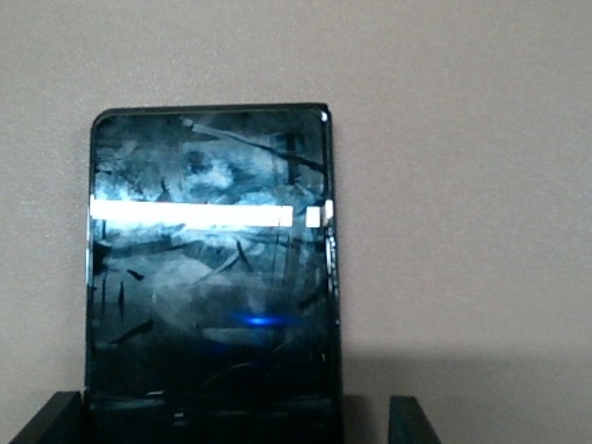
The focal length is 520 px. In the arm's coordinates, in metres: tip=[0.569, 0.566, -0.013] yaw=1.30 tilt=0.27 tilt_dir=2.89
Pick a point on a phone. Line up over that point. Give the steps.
Phone: at (213, 439)
Going straight down, the gripper lands at: (240, 408)
Offset right in the image ≈ -0.007 m
Offset up in the image ≈ -0.004 m
Image right, in the arm's axes = (cos(yaw), sin(yaw)) = (cos(1.30), sin(1.30)) = (0.267, 0.964)
Image up, in the arm's axes = (-sin(yaw), cos(yaw)) = (-0.964, 0.267)
Move = offset right × image right + offset up × image up = -0.007 × (0.267, 0.964) + (-0.004) × (-0.964, 0.267) = (0.002, -0.008) m
Target = tip + move = (0.569, 0.566) + (0.002, -0.008) = (0.571, 0.558) m
Distance to move = √(0.002² + (-0.008)²) = 0.008 m
Lined up before moving (within 0.02 m)? 0.008 < 0.02, so yes
